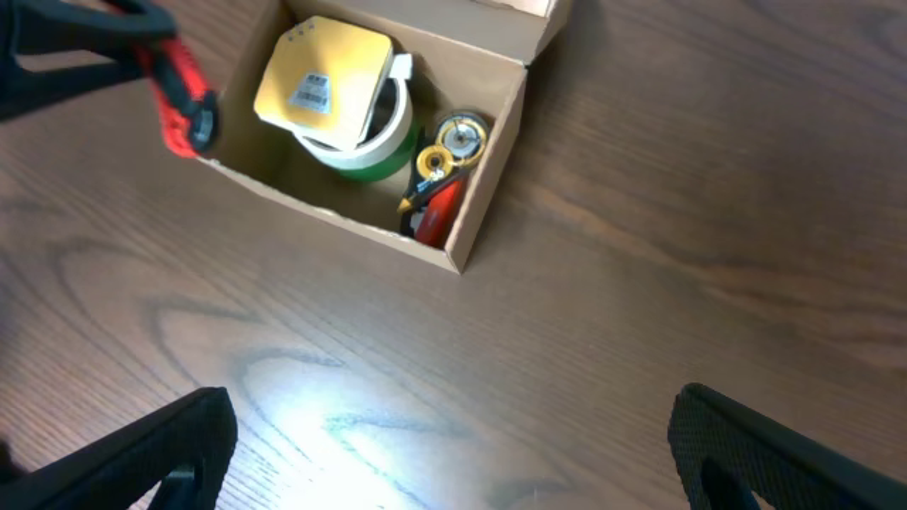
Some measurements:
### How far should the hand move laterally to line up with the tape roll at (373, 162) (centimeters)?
5.8 centimetres to the left

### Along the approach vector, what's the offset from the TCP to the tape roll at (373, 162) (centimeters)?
26.5 centimetres

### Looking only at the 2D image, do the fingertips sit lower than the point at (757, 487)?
no

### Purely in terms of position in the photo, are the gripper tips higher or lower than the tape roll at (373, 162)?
lower

